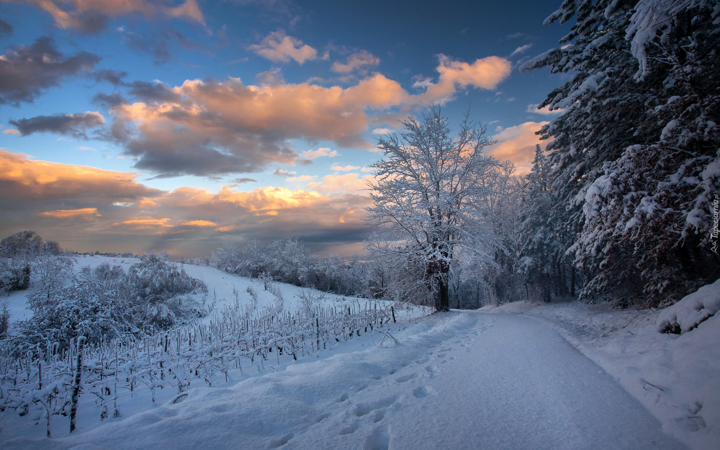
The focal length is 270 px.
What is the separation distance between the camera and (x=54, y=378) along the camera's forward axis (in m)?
4.32

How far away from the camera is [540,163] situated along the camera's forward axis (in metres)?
21.8

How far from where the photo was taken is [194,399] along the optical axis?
347cm

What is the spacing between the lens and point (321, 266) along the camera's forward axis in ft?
115

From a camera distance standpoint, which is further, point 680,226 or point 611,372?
point 680,226

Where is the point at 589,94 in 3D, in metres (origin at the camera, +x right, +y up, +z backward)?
(7.38, 4.19, -8.53)

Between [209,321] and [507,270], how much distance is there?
24.1 m

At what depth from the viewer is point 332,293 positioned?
26.5 metres

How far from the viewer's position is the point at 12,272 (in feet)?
49.9

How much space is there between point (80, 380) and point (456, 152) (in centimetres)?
1364

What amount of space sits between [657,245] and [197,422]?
11534 millimetres

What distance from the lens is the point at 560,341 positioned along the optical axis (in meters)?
6.64

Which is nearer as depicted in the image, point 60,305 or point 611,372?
point 611,372

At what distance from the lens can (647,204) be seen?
5.89 m

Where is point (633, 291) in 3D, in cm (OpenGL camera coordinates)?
(1255, -304, -1218)

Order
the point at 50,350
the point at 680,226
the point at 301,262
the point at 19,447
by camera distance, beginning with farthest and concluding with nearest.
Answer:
the point at 301,262 > the point at 50,350 > the point at 680,226 > the point at 19,447

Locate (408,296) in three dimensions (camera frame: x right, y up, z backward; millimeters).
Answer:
(2184, -3221, -12031)

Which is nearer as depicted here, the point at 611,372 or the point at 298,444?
the point at 298,444

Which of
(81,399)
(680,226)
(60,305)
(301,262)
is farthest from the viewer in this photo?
(301,262)

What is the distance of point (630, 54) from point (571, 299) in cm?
1779

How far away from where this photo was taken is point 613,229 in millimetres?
7039

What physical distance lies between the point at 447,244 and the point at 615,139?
21.9 feet

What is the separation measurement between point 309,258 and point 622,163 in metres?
34.3
